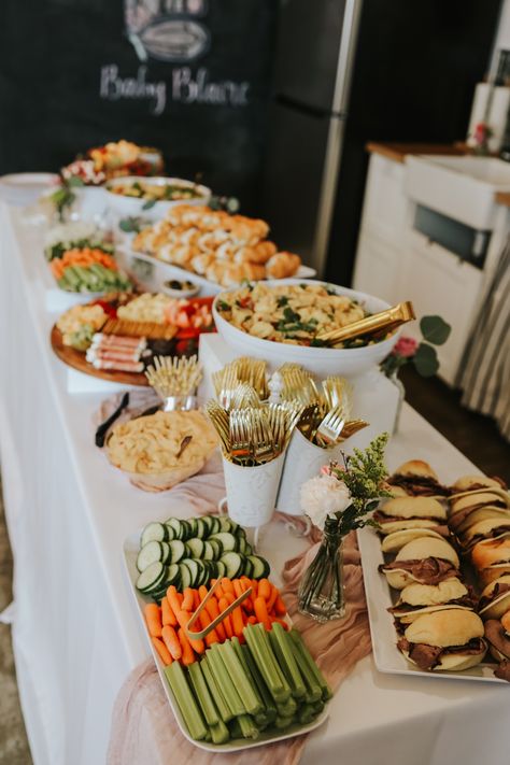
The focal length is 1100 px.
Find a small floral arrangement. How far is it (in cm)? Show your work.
Location: (348, 489)
Edge pixels: (313, 524), (387, 434)
Span in the image = sqrt((387 - 313)**2 + (524 - 434)**2) = 117 px
Real span ~ 13.7 cm
Depth = focal length * real span / span in the image = 1100 * 13.7 / 117 = 128.8 cm
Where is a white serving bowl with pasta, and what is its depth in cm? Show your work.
Location: (308, 352)
Edge pixels: (217, 330), (392, 345)
Span in the image = sqrt((392 - 217)**2 + (345 - 330)**2) = 176 px
Real span ~ 25.7 cm
Depth = focal length * real span / span in the image = 1100 * 25.7 / 176 = 160.6 cm
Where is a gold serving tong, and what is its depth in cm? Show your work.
Location: (371, 324)
Edge pixels: (316, 339), (413, 310)
Span in the image = sqrt((413 - 316)**2 + (339 - 310)**2) = 101 px
Real span ~ 15.0 cm
Depth = focal length * real span / span in the image = 1100 * 15.0 / 101 = 163.4 cm
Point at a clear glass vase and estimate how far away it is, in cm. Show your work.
Location: (325, 579)
Edge pixels: (317, 621), (334, 520)
Span in the image = sqrt((334 - 317)**2 + (621 - 520)**2) = 102 px
Real span ~ 12.8 cm
Depth = focal length * real span / span in the image = 1100 * 12.8 / 102 = 138.0 cm
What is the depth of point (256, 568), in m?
1.41
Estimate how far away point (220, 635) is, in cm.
128.7
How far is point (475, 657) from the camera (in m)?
1.29
